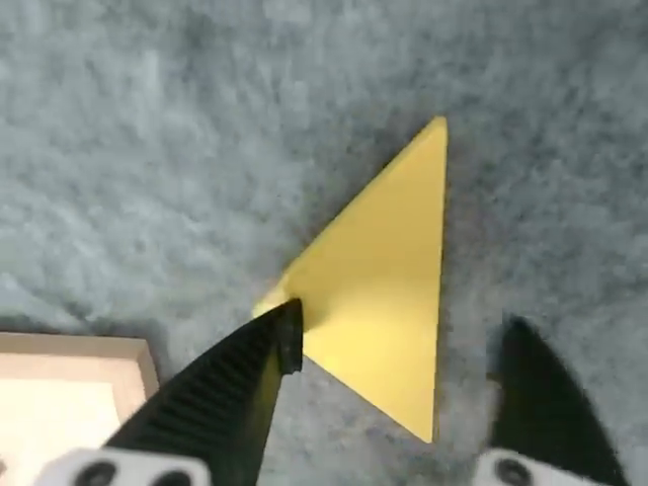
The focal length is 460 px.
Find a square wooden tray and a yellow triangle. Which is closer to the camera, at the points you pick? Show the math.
Square wooden tray: pixel (71, 389), depth ≈ 14.0 cm
Yellow triangle: pixel (366, 280), depth ≈ 10.9 cm
Compare the depths: 10.9 < 14.0
Closer to the camera: yellow triangle
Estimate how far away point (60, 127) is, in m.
0.11
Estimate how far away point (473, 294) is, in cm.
12.0
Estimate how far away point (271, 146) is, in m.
0.10
